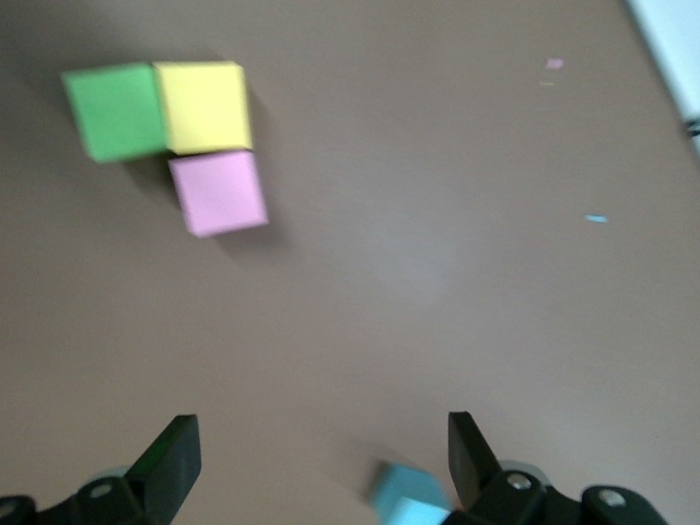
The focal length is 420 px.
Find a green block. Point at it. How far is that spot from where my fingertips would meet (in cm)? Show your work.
Where the fingertips would meet: pixel (324, 418), depth ≈ 16.4 cm
Green block: pixel (115, 98), depth ≈ 31.5 cm
Forward = object depth − fingertip depth = 31.5 − 16.4 = 15.1 cm
Right of the fingertips ≈ -16.7 cm
Down from the fingertips ≈ -18.4 cm
Straight-line distance = √(forward² + right² + down²) = √(15.1² + (-16.7)² + (-18.4)²) = 29.1 cm
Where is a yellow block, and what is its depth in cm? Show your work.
Pixel: (205, 101)
Edges: (198, 62), (208, 151)
Apparent span = √((208 − 198)² + (151 − 62)²) = 90 px
Real span ≈ 6.7 cm
Distance = focal length × real span ÷ apparent span = 420 × 6.7 ÷ 90 = 31.3 cm
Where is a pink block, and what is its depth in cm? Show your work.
Pixel: (217, 185)
Edges: (179, 200), (258, 183)
Apparent span = √((258 − 179)² + (200 − 183)²) = 81 px
Real span ≈ 6.5 cm
Distance = focal length × real span ÷ apparent span = 420 × 6.5 ÷ 81 = 33.7 cm
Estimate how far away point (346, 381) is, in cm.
47.2
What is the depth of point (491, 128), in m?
0.433
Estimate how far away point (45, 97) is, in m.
0.354
